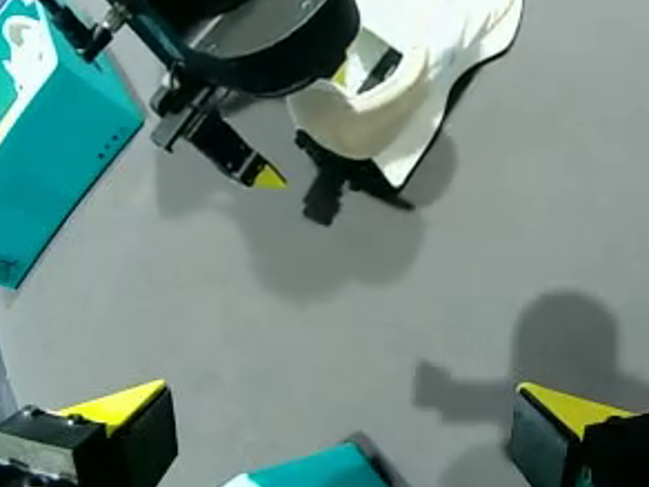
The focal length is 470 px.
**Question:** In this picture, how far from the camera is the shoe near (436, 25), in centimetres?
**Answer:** About 30.1 cm.

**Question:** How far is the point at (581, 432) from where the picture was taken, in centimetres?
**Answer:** Approximately 7.4 cm.

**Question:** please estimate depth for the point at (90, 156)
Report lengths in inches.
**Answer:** About 19.2 in from the camera.

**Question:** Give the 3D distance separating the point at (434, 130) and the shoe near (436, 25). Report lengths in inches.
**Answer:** The distance is about 3.4 in.

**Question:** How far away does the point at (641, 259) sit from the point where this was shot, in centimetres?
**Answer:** About 27.4 cm.

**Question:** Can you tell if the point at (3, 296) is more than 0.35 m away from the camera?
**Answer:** Yep

